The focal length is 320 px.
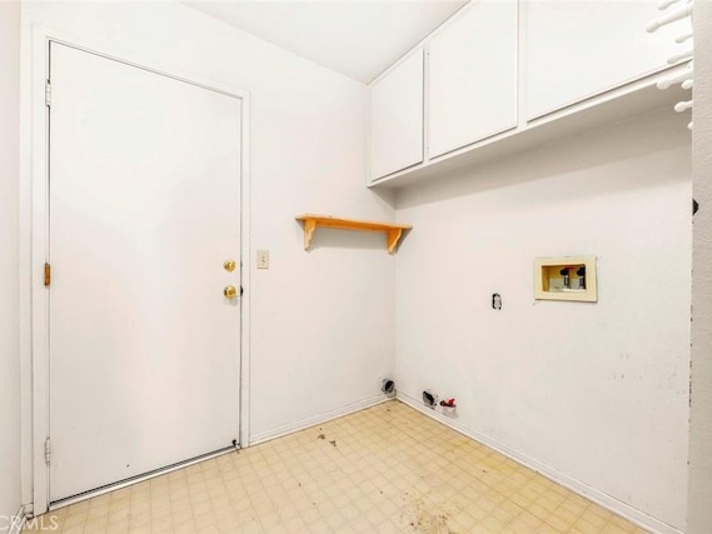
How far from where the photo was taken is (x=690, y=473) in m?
0.39

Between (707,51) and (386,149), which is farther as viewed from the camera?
(386,149)

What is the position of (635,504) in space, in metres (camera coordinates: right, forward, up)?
(1.09, 1.29, -0.94)

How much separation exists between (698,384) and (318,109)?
2.09 meters

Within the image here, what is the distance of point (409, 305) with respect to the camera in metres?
2.29

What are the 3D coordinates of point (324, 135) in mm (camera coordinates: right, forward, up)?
(-209, 2034, 850)

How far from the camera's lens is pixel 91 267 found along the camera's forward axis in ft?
4.32

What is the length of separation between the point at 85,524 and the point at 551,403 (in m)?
2.04

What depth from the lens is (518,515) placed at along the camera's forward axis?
129cm

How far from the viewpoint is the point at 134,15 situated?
1.41 meters

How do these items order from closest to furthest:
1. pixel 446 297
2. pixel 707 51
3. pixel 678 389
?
pixel 707 51 → pixel 678 389 → pixel 446 297

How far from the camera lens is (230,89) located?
5.49 ft

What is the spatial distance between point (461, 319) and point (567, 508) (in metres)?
0.94

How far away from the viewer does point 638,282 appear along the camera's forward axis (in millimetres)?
1288

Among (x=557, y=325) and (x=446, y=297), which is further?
(x=446, y=297)

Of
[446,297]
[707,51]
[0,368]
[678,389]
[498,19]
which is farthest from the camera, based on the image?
[446,297]

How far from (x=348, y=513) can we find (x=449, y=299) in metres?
1.24

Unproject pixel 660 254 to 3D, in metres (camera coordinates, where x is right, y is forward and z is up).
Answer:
(1.15, 1.24, 0.05)

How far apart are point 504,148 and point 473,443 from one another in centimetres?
160

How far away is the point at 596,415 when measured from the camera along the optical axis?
1.40m

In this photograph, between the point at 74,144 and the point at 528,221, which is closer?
the point at 74,144

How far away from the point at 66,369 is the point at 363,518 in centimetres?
137

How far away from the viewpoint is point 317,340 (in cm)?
201
